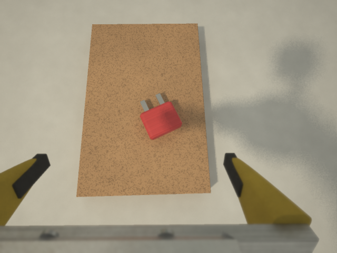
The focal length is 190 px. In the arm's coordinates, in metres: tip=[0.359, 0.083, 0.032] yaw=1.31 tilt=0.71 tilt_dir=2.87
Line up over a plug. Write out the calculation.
Plug: pixel (160, 118)
Spot straight below the gripper: (151, 167)
Offset right in the image ≈ 0.010 m
Offset up in the image ≈ 0.059 m
Image right, in the arm's axes = (cos(yaw), sin(yaw)) = (cos(1.31), sin(1.31)) = (0.258, 0.966)
Image up, in the arm's axes = (-sin(yaw), cos(yaw)) = (-0.966, 0.258)
Move = offset right × image right + offset up × image up = 0.010 × (0.258, 0.966) + 0.059 × (-0.966, 0.258) = (-0.054, 0.025) m
Target = tip + move = (0.359, 0.083) + (-0.054, 0.025) = (0.305, 0.108) m
Distance to move = √((-0.054)² + 0.025²) = 0.060 m
Already lined up (within 0.02 m)? 0.060 ≥ 0.02, so no
